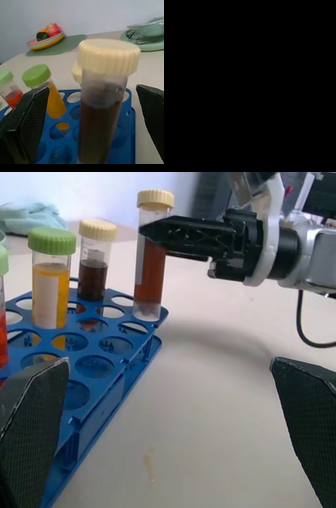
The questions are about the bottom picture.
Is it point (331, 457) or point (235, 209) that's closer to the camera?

Point (331, 457)

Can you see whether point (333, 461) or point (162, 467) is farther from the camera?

Point (162, 467)

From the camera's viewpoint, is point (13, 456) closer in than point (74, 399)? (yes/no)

Yes

